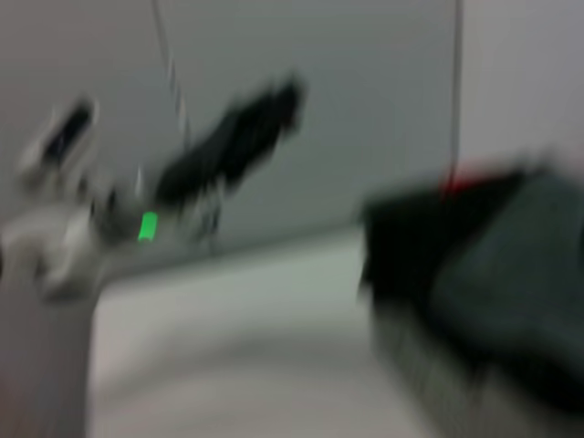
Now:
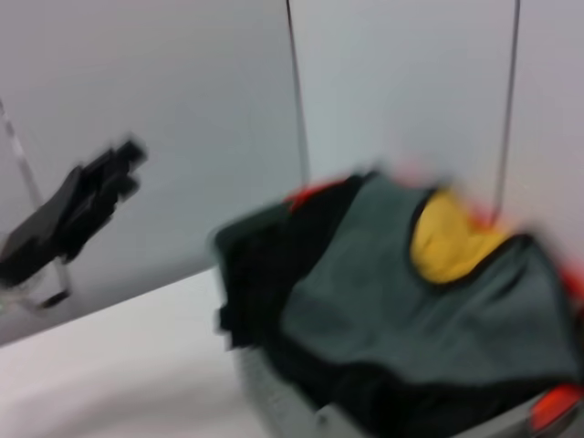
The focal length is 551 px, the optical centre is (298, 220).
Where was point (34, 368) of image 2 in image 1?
[180, 295]
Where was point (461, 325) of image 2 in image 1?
out of view
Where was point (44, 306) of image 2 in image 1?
[195, 239]
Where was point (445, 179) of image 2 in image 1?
out of view
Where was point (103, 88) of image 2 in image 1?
[265, 30]
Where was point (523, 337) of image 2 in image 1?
out of view
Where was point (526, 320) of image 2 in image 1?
out of view
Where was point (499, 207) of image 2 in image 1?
out of view
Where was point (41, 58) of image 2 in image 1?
out of view
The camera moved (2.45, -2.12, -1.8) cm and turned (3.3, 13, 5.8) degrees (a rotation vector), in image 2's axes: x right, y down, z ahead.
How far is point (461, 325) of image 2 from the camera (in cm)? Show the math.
Match in image 1: out of view, so can't triangulate
Depth ≈ 50.7 cm
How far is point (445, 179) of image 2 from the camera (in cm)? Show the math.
Match in image 1: out of view, so can't triangulate
Depth ≈ 64.6 cm
